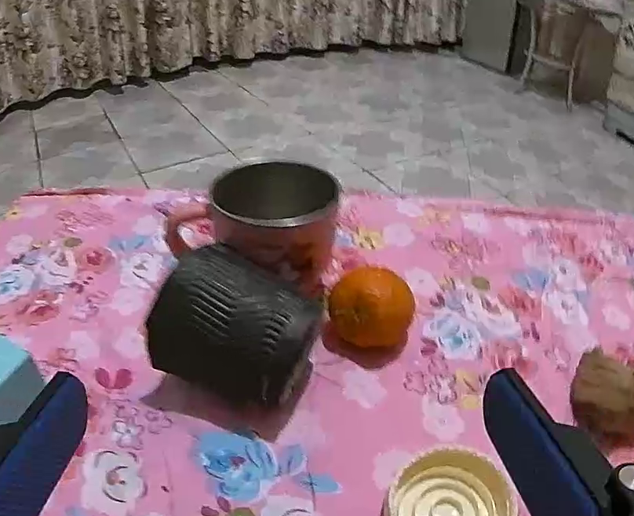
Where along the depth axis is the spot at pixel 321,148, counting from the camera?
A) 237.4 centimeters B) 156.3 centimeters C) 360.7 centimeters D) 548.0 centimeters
B
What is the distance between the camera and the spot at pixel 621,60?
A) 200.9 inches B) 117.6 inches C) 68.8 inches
C
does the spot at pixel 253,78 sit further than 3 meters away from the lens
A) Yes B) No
B
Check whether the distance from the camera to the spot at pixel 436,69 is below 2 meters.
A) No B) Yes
A
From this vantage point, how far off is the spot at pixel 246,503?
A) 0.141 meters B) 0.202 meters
B
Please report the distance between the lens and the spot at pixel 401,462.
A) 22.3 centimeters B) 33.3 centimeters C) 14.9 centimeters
A
